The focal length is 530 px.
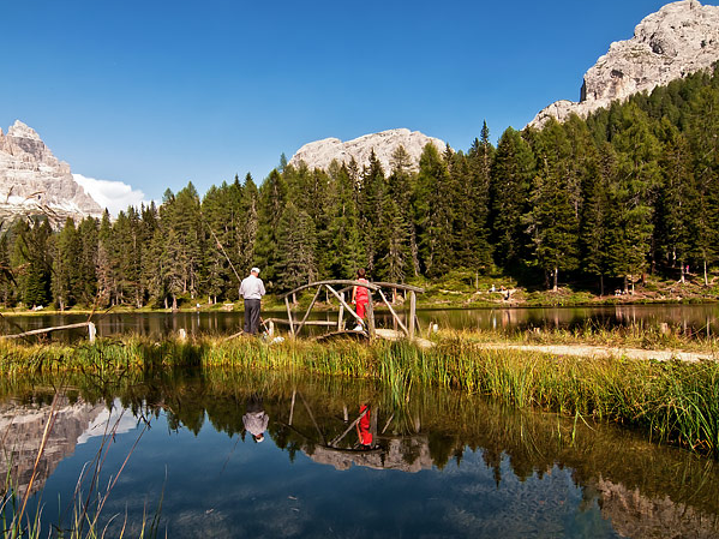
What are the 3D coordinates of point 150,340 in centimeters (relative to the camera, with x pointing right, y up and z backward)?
(-719, -244, -1738)

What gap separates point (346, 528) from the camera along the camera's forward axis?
561 cm

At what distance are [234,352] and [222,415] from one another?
5392mm

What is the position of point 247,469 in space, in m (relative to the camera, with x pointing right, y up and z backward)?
(-1.64, -2.91, -7.47)

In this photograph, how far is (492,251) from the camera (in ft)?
237

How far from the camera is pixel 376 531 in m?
5.57

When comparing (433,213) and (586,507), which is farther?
(433,213)

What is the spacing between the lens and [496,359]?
12046mm

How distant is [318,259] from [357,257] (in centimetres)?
637

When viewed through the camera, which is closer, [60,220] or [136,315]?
[60,220]

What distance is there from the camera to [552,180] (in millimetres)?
66555

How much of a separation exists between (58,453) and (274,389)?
5724mm

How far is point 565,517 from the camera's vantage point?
5952 mm

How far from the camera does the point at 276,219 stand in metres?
78.5

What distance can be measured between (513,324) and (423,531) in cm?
2597

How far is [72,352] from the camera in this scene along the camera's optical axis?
51.1 ft

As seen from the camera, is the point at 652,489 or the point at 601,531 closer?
the point at 601,531

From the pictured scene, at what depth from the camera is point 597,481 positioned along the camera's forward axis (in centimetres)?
698

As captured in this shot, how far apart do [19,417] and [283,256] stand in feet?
197

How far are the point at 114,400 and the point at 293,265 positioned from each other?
2180 inches

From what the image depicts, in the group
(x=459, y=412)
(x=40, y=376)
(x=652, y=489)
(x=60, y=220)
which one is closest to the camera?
(x=60, y=220)

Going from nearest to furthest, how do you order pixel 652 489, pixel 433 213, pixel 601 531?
1. pixel 601 531
2. pixel 652 489
3. pixel 433 213

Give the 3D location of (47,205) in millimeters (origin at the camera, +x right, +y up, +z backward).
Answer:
(-1819, 370, -2894)
